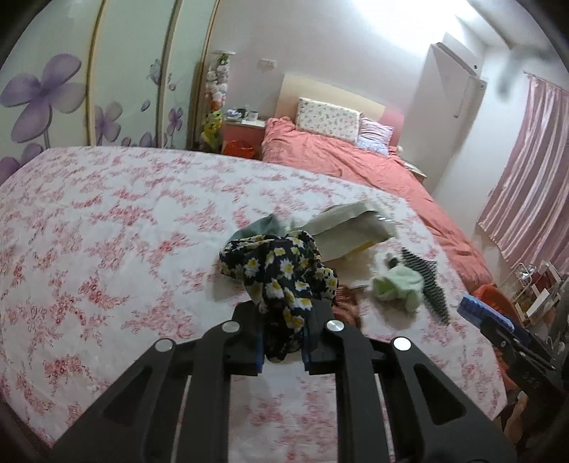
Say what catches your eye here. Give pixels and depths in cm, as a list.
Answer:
- grey bag (350,227): 24.3 cm
- daisy scrunchie (281,270): 8.9 cm
- flowered tabletop (106,227): 22.4 cm
- green cloth (398,286): 23.0 cm

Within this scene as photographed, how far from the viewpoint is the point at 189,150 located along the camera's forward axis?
216.9cm

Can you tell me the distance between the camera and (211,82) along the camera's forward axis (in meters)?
1.709

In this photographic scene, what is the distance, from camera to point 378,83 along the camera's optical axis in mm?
1881

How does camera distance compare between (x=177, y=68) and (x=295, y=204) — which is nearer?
(x=295, y=204)

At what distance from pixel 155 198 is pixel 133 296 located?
0.577ft

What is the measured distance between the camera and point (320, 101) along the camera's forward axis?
1970 millimetres

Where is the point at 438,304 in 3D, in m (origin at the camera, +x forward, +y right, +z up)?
(0.261, 0.236, -0.109)

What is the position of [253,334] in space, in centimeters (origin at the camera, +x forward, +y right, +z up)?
(7.3, -1.1, -3.6)

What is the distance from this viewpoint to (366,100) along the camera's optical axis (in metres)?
1.972

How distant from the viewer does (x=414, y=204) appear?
4.236 feet

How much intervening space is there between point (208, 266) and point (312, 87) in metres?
2.306

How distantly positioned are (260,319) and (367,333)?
0.178 meters

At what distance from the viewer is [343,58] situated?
1727mm

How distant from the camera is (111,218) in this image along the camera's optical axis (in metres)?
0.239

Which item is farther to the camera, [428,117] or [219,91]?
[428,117]

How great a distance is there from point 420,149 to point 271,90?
204.5cm

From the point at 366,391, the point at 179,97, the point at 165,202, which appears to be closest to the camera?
the point at 366,391
